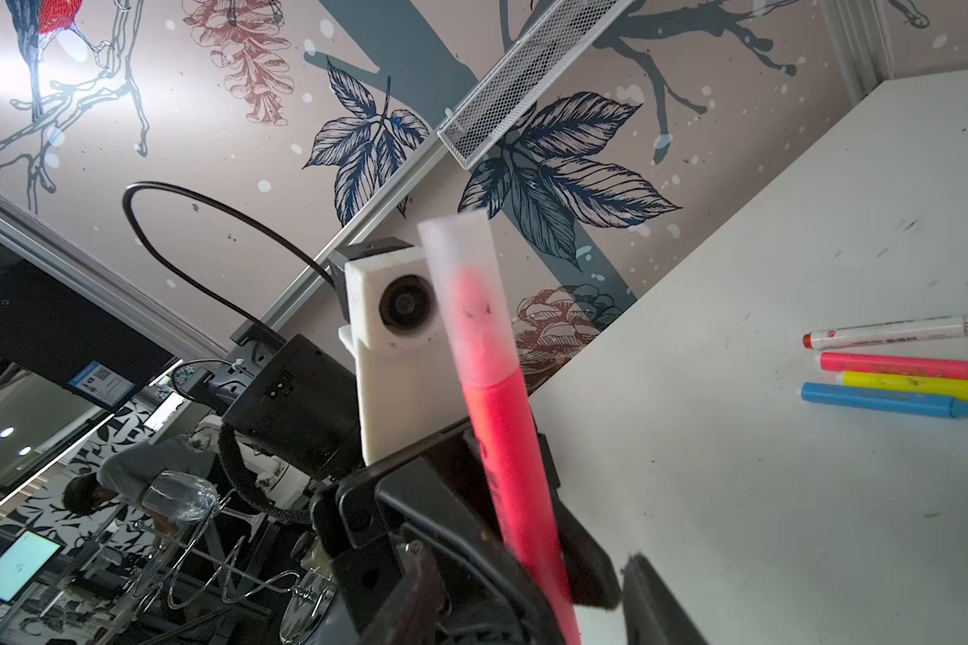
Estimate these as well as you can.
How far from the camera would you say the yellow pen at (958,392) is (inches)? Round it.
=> 11 inches
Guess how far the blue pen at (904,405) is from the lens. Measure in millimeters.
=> 294 millimeters
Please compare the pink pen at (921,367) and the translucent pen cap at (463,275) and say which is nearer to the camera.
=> the translucent pen cap
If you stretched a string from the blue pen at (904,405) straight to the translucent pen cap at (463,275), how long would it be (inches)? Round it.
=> 14 inches
